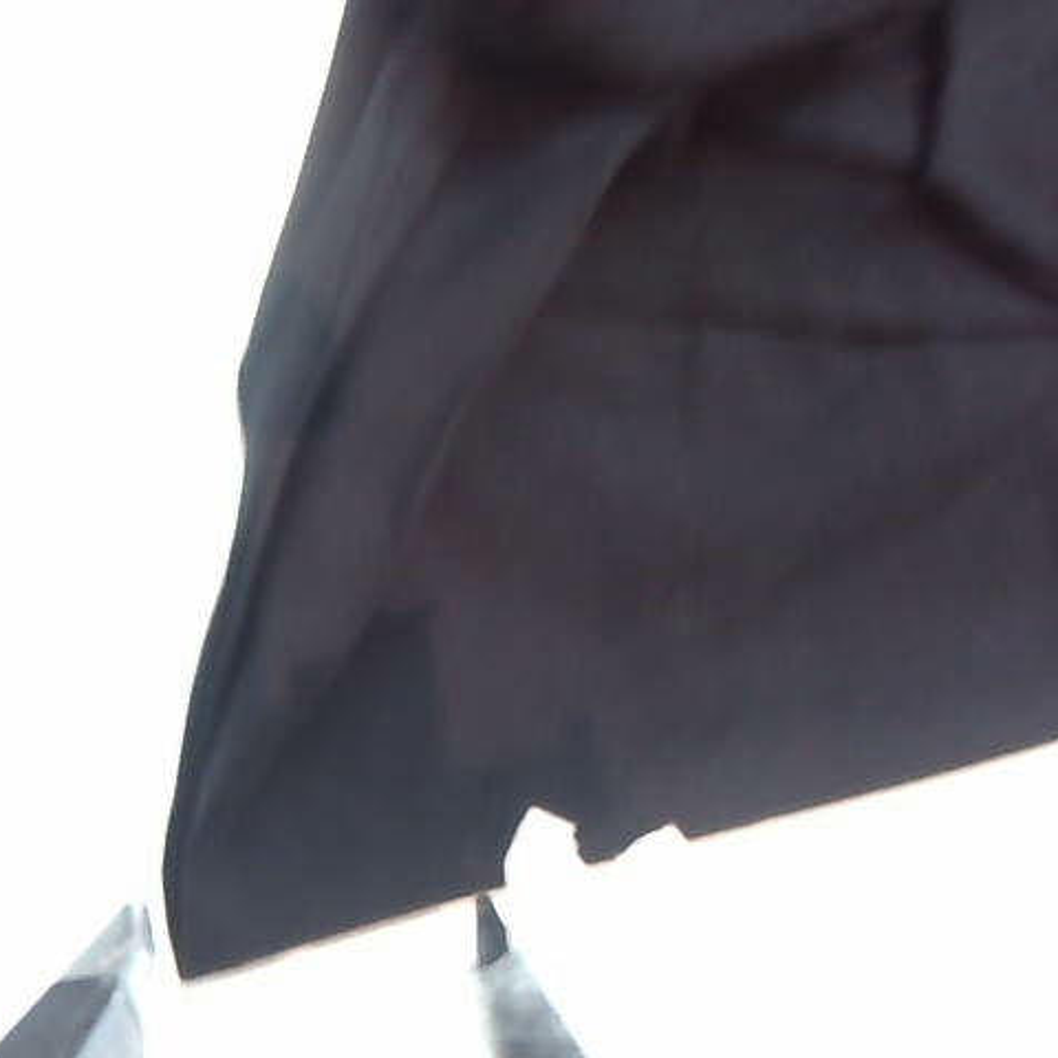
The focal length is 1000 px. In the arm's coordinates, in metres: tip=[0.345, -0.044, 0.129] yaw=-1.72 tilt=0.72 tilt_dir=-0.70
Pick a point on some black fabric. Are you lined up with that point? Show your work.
Black fabric: at (666, 386)
Going straight down, the gripper lands at: (125, 773)
Gap right in the picture ≈ 0.120 m
Gap up in the picture ≈ 0.089 m
Picture right, in the arm's axes = (cos(yaw), sin(yaw)) = (cos(-1.72), sin(-1.72)) = (-0.149, -0.989)
Picture up, in the arm's axes = (-sin(yaw), cos(yaw)) = (0.989, -0.149)
Move = gap right × picture right + gap up × picture up = 0.120 × (-0.149, -0.989) + 0.089 × (0.989, -0.149) = (0.070, -0.132) m
Target = tip + move = (0.345, -0.044) + (0.070, -0.132) = (0.415, -0.176) m
Distance to move = √(0.070² + (-0.132)²) = 0.149 m
Lined up (within 0.02 m)? 0.149 ≥ 0.02, so no
